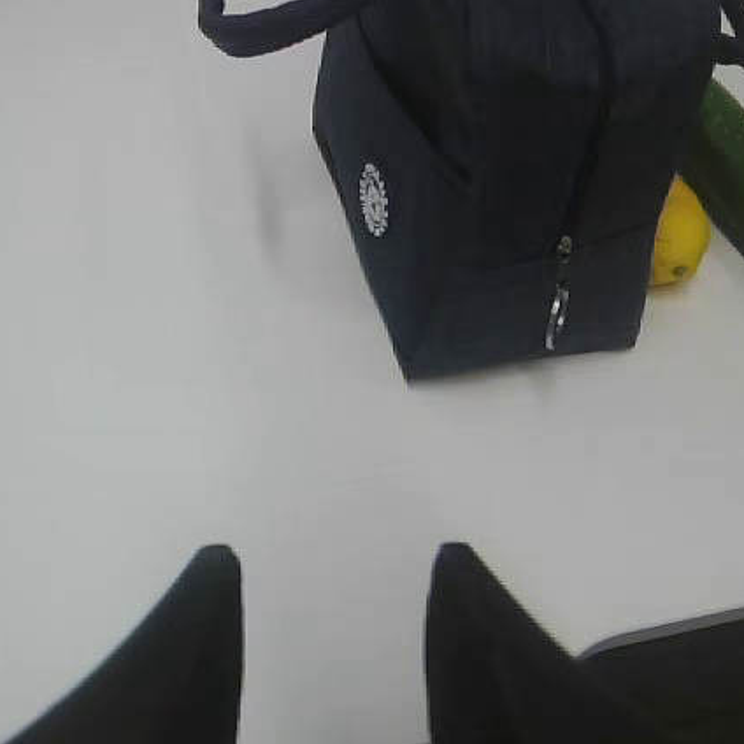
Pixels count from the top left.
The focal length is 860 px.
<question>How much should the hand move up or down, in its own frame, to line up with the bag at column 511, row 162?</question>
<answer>up 33 millimetres</answer>
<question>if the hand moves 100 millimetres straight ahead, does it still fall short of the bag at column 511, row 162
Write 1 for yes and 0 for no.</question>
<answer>1</answer>
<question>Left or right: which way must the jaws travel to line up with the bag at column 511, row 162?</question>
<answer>right</answer>
